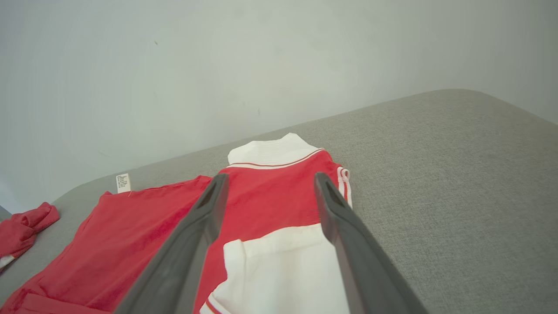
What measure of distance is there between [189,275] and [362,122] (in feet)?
1.142

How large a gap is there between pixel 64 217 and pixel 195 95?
377mm

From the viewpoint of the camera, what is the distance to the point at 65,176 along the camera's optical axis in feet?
2.429

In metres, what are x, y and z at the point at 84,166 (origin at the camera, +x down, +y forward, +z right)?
(0.042, 0.711, -0.667)

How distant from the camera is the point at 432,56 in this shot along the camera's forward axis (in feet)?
1.584

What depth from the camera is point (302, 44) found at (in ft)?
1.595

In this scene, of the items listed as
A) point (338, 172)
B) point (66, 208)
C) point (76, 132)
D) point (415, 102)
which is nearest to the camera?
point (338, 172)

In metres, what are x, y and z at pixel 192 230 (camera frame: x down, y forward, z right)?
(0.026, 0.073, -0.029)

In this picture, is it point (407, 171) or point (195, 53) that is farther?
point (195, 53)

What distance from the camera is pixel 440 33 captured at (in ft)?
1.498

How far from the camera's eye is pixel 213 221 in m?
0.082

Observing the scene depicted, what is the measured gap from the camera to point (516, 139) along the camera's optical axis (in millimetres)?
235

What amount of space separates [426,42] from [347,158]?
0.395 m

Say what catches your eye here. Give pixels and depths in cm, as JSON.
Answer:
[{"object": "garment", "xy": [144, 227], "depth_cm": 27.5}]

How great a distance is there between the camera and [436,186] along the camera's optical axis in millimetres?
211

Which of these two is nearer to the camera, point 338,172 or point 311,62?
point 338,172

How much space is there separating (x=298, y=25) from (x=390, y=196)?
416mm

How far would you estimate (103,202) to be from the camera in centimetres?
34.3
